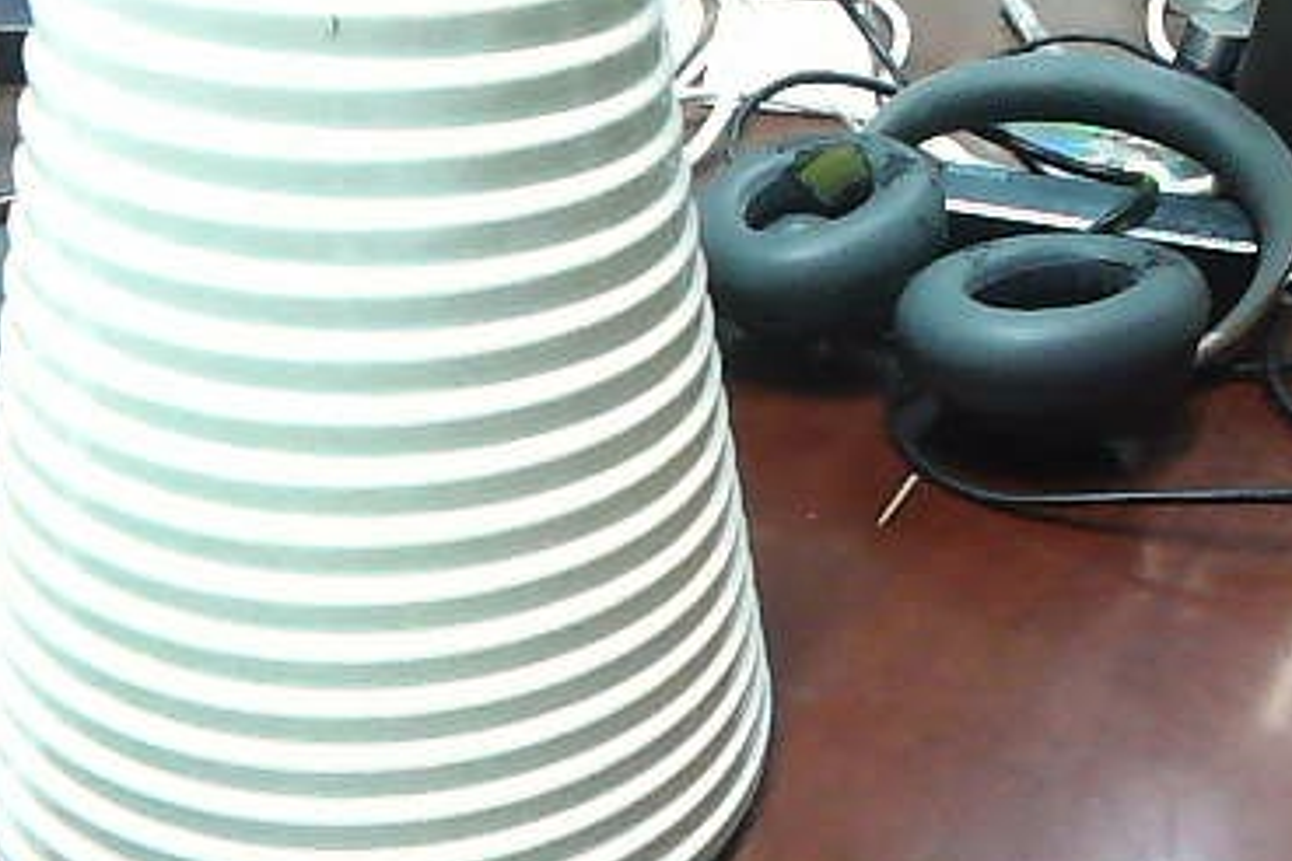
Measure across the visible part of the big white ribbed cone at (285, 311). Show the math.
Actual span ≈ 12.0 cm
Opposite edges: (5, 311), (709, 311)
Span in the image = 709 − 5 = 704 px
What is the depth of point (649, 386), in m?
0.274
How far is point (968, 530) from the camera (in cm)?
42.3
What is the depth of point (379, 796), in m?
0.261
